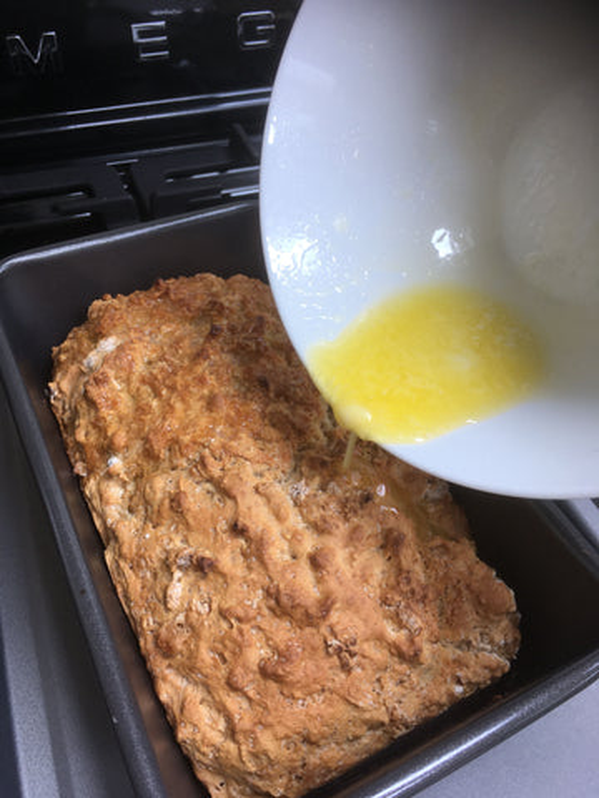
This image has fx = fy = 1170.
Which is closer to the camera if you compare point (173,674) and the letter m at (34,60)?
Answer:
point (173,674)
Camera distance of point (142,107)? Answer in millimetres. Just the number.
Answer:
651
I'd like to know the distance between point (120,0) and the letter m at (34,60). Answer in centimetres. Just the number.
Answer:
5.4
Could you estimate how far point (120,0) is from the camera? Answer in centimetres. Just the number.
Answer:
59.8
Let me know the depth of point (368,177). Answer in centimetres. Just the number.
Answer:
49.1
